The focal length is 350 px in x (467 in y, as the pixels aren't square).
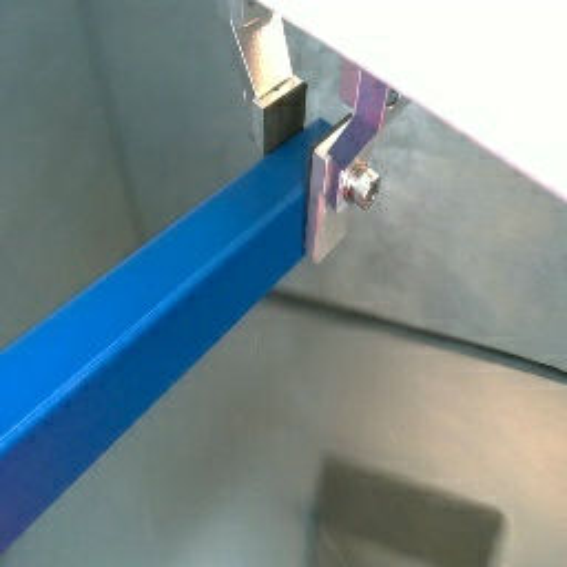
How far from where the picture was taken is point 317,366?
1.024ft

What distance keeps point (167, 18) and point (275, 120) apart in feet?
0.87

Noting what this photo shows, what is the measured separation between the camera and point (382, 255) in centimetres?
32.4

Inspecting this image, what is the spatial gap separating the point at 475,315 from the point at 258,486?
8.85 inches

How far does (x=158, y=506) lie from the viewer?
25.3 centimetres

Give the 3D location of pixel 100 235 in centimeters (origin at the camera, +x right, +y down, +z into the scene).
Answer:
(-16.6, -3.5, 32.4)

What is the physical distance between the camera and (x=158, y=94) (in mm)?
343

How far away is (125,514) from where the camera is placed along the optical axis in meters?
0.25

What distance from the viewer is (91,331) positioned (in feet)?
0.34

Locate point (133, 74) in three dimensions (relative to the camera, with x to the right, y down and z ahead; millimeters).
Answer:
(-143, -159, 345)

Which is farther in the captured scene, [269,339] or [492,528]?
[269,339]

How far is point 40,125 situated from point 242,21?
0.860 feet

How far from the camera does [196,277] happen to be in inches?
4.43

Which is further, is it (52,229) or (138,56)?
(138,56)

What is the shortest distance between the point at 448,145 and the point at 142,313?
0.30 m

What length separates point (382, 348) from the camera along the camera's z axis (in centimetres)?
32.3

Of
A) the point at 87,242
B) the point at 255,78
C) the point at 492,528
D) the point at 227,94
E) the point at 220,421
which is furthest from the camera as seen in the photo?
the point at 227,94

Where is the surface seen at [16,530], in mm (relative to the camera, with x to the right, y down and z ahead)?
(-74, 52, 98)

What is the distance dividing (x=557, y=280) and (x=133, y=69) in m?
0.43

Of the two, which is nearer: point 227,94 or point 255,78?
point 255,78

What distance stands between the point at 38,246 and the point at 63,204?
0.120 ft

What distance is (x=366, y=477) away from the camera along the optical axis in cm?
23.4

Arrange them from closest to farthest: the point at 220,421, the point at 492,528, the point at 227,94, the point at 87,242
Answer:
the point at 492,528, the point at 220,421, the point at 87,242, the point at 227,94
